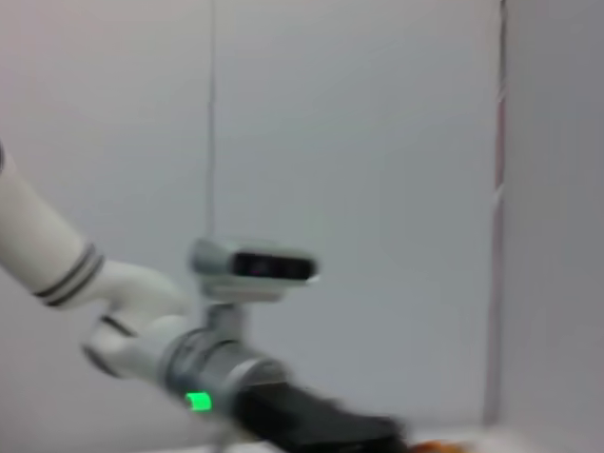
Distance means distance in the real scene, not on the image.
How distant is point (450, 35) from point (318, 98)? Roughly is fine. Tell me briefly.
Close to 0.21 m.

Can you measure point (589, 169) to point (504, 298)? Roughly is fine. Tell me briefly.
Around 0.23 m, point to point.

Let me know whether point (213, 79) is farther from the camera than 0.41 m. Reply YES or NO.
YES.

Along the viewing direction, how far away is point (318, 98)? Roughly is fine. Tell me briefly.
I'd estimate 0.86 m.

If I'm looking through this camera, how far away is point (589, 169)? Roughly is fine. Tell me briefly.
Maybe 0.78 m.

